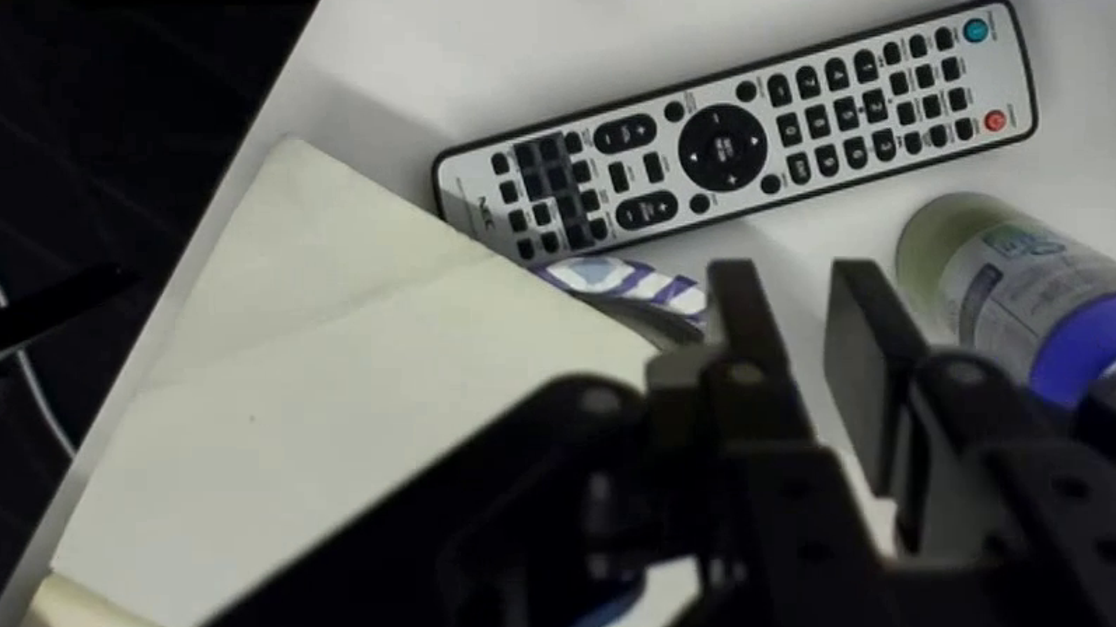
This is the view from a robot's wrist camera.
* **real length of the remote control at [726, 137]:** 8.2 inches.
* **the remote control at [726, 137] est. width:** 2.0 inches.
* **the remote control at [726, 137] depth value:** 14.3 inches.
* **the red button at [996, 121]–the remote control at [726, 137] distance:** 3.7 inches.
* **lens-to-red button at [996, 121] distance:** 14.2 inches.
